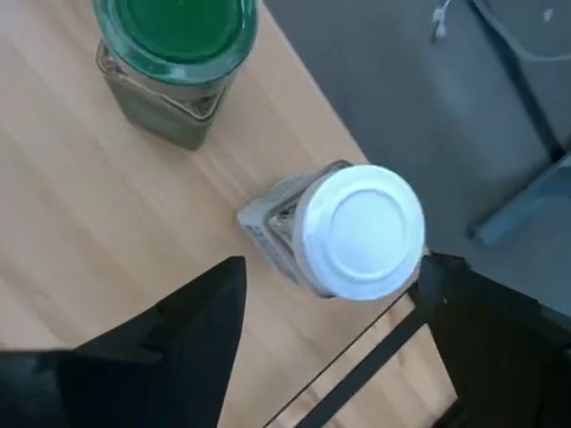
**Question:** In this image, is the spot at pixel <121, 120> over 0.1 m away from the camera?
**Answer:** Yes

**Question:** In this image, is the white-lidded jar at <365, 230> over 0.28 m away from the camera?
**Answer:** No

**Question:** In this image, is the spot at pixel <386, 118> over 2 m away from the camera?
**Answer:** No

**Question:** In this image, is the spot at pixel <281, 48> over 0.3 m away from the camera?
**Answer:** No

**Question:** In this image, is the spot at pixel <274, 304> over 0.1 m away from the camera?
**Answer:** Yes

